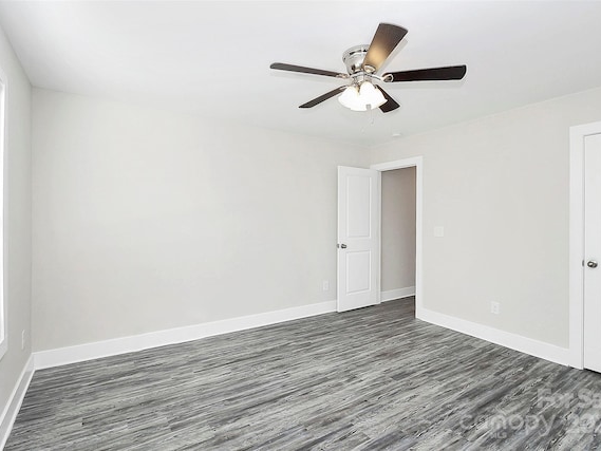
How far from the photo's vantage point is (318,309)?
446cm

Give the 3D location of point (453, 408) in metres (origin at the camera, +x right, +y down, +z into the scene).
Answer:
(1.07, 1.27, 2.25)

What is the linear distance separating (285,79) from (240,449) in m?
2.56

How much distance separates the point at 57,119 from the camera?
9.69 feet

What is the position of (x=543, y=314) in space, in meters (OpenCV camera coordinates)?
(2.31, 0.84, 3.06)

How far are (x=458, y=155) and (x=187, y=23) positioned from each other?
3139 mm

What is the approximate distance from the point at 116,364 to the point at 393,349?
260 centimetres

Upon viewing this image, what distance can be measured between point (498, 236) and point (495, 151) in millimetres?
897

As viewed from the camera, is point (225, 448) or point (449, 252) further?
point (449, 252)

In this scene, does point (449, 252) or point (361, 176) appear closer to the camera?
point (449, 252)

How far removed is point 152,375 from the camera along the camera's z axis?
279cm

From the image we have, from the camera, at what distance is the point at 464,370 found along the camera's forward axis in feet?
9.23

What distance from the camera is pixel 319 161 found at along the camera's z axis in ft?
14.7

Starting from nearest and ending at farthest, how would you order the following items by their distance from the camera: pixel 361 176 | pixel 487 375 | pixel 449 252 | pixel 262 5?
pixel 262 5 < pixel 487 375 < pixel 449 252 < pixel 361 176

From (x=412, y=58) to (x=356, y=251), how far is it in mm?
2873

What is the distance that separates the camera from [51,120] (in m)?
2.93

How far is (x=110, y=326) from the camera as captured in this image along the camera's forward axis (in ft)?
10.4

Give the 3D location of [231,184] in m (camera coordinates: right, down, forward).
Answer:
(-0.79, -0.48, 3.82)

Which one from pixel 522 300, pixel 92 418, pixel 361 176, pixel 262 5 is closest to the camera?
pixel 262 5

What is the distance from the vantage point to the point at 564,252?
291 centimetres

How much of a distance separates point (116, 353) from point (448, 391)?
9.77 feet

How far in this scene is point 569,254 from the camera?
286 cm

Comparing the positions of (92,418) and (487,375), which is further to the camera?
(487,375)
